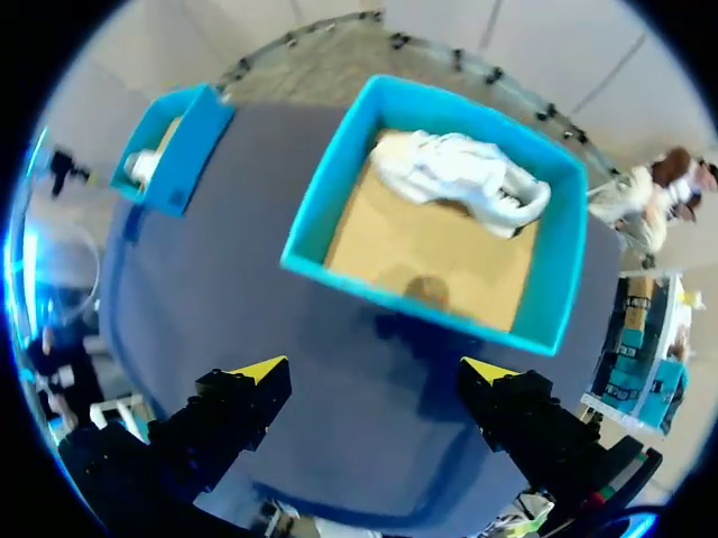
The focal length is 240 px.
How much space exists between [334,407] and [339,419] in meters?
0.029

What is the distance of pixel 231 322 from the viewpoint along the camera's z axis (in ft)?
1.332

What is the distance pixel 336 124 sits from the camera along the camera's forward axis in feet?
1.355

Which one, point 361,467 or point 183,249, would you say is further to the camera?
point 183,249

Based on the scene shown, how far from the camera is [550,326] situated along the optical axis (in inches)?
10.28

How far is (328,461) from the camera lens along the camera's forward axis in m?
0.379

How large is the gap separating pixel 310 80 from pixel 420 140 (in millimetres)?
1671

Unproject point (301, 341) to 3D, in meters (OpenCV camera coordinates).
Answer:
(-0.132, 0.117, 0.396)

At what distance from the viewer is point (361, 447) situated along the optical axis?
37.7cm

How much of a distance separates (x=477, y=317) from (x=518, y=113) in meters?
1.694

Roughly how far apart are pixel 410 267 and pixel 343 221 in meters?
0.137

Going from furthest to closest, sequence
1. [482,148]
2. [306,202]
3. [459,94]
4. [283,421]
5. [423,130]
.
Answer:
[459,94], [283,421], [423,130], [482,148], [306,202]

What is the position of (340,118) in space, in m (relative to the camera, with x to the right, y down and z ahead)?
(-0.073, -0.332, 0.413)

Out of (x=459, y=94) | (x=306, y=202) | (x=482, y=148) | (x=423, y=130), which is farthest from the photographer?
(x=459, y=94)

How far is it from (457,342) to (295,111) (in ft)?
1.937

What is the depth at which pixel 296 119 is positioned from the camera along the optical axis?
421 mm

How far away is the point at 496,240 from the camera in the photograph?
0.378 meters

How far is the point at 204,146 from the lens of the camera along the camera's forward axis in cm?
40.2

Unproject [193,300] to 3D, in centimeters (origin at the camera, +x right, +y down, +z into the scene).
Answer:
(-40.9, 5.7, 41.5)

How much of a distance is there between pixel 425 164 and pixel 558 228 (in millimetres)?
248

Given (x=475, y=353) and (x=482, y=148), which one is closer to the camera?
(x=482, y=148)

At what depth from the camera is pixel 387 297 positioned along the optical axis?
251mm

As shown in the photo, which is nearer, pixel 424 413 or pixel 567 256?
pixel 567 256
